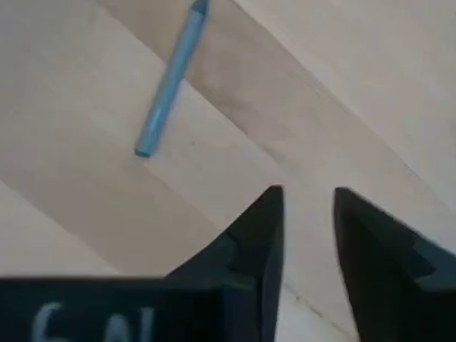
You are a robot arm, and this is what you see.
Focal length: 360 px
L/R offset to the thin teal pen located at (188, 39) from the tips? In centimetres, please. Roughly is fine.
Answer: 6 left
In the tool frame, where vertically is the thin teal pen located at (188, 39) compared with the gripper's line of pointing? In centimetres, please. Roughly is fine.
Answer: 4 up
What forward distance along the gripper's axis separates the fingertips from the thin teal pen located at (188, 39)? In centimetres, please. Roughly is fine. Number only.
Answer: 9
